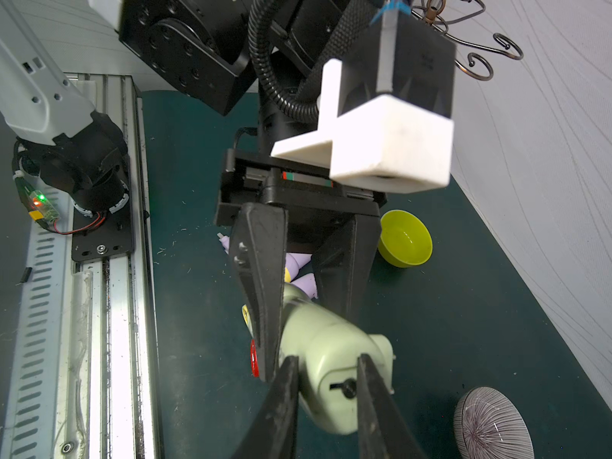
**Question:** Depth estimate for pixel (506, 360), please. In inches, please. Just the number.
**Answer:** 18.4

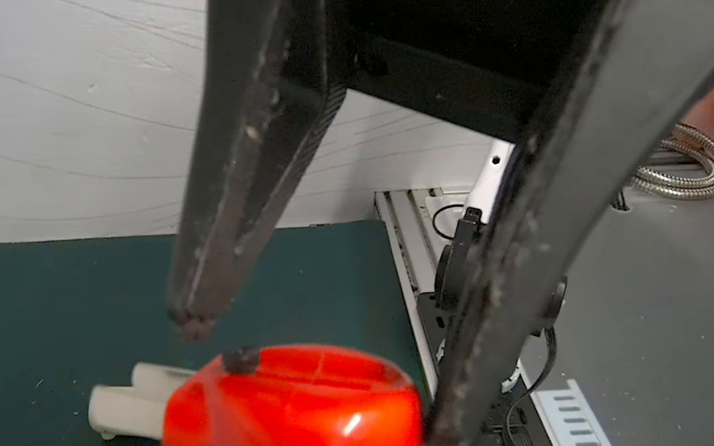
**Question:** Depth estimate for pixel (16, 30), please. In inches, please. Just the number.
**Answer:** 23.0

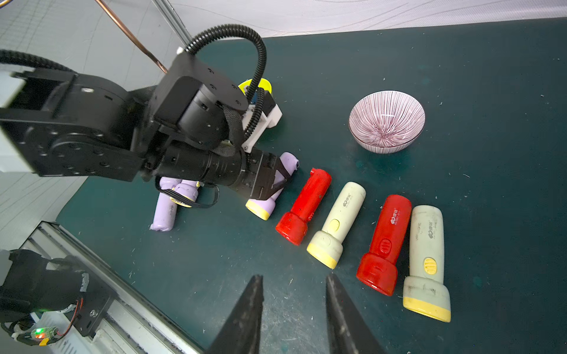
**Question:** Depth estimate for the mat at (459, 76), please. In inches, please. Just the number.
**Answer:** 15.2

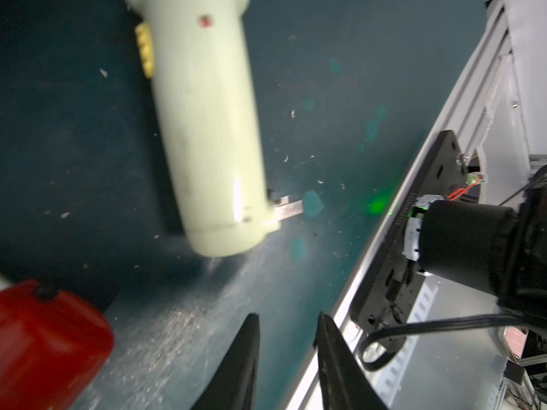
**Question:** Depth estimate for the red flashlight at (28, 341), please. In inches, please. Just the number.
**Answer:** 2.8

